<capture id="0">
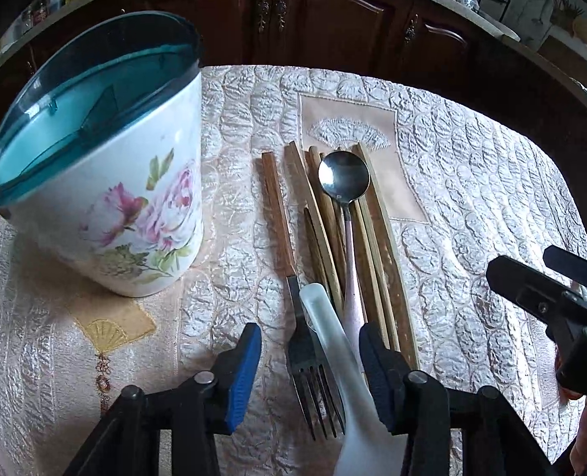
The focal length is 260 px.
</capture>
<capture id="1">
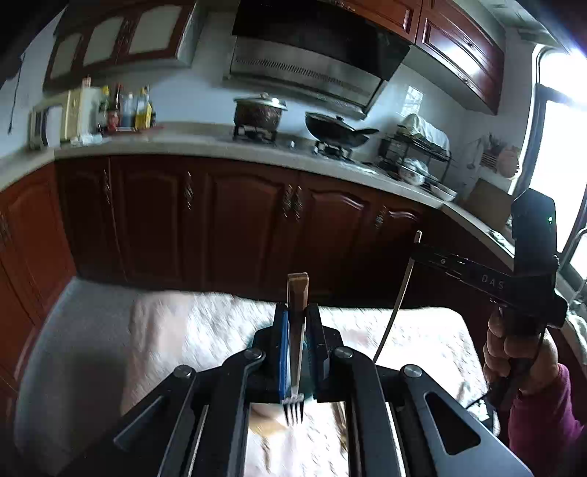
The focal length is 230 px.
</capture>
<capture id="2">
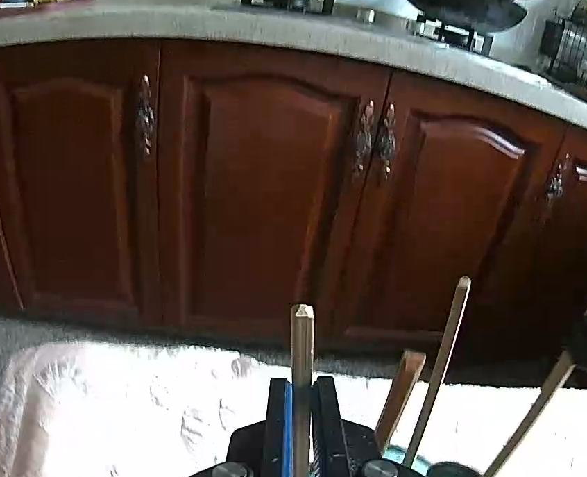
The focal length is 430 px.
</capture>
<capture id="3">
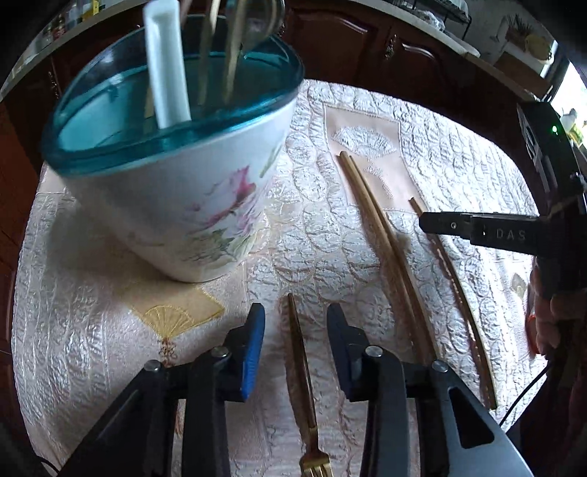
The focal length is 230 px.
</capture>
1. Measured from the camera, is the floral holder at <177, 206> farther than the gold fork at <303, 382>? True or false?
False.
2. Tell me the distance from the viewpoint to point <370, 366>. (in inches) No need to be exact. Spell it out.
Three inches.
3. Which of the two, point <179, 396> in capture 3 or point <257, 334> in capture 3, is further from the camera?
Point <257, 334> in capture 3.
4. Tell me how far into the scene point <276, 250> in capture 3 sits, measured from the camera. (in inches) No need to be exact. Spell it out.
Six inches.
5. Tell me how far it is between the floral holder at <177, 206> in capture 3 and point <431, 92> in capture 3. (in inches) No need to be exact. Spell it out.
Forty-four inches.
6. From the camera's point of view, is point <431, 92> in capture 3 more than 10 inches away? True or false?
True.
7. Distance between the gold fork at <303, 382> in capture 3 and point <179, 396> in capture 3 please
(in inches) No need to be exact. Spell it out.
Three inches.
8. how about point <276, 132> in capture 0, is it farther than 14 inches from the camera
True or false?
False.
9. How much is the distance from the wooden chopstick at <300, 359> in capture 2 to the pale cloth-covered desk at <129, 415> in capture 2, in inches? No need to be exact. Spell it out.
Nine inches.
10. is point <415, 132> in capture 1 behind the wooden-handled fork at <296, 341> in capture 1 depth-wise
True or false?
True.
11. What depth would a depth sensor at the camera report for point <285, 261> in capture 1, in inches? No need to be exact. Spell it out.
Forty-two inches.
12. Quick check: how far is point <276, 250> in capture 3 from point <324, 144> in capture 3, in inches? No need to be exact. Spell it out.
Five inches.
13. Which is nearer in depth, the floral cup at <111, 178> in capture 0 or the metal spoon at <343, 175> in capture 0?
The floral cup.
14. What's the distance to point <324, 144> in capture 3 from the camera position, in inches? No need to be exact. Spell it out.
Nine inches.
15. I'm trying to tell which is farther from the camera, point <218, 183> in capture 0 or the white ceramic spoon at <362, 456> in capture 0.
Point <218, 183> in capture 0.
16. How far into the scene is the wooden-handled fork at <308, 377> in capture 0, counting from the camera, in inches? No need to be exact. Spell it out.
Five inches.
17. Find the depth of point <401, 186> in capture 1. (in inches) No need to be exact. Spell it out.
Thirty-six inches.
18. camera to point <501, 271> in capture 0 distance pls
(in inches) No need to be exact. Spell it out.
Four inches.
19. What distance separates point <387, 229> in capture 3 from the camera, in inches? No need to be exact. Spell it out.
Seven inches.
